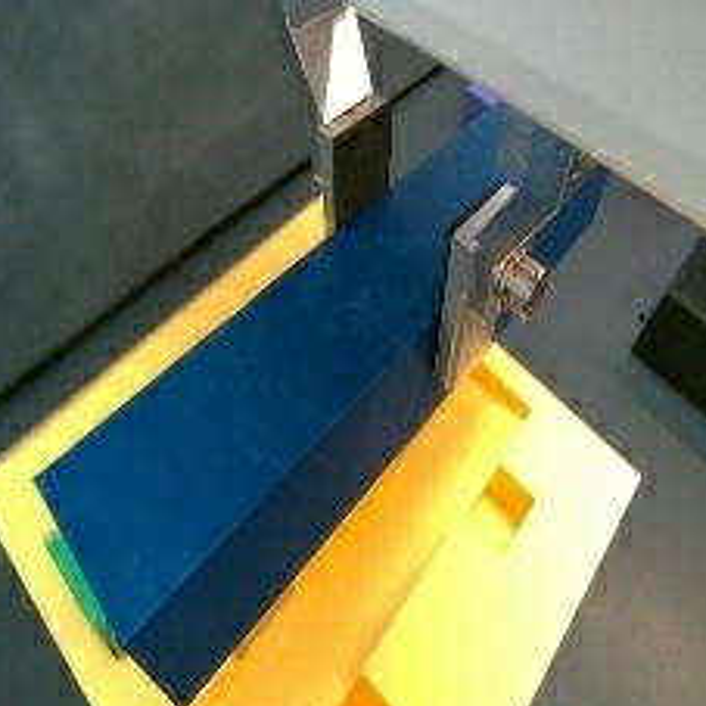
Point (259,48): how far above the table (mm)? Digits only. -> 63
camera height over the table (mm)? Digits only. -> 265
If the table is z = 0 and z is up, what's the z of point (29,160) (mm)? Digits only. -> 68
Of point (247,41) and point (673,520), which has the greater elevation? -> point (247,41)
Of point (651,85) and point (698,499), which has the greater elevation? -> point (651,85)
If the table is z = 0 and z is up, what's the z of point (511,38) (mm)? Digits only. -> 235
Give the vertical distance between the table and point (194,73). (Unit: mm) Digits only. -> 67
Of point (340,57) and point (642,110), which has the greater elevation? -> point (642,110)
